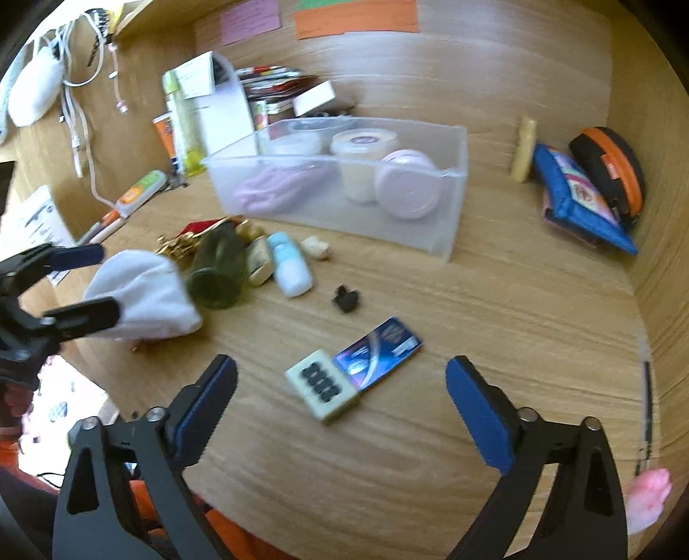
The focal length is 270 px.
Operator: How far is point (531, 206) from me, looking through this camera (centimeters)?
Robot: 26.4 centimeters.
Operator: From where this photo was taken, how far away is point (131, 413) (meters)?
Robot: 0.127 meters.
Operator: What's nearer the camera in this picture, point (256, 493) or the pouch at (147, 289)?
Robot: Point (256, 493).
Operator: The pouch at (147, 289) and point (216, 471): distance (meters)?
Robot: 0.127 meters.
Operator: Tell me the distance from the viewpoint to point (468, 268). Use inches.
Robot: 7.8 inches.
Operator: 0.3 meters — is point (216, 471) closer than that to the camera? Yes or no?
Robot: Yes.
